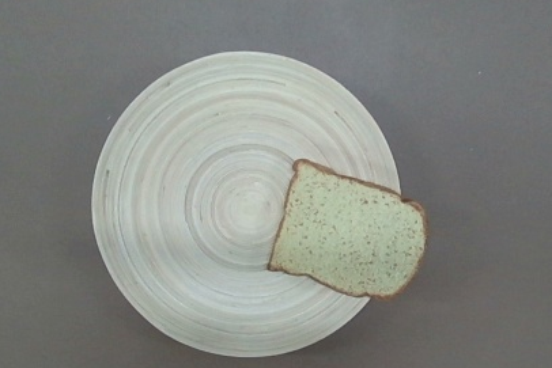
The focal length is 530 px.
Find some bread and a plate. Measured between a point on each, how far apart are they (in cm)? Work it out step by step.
Bread: at (350, 234), depth ≈ 50.7 cm
Plate: at (195, 166), depth ≈ 52.7 cm
Offset across the image ≈ 16.7 cm
Depth offset = 52.7 - 50.7 = 2.0 cm
Distance = √(offset across the image² + depth offset²) = √(16.7² + 2.0²) = 16.8 cm
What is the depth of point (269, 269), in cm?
53.5
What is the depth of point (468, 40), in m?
0.512
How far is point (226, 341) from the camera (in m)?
0.545
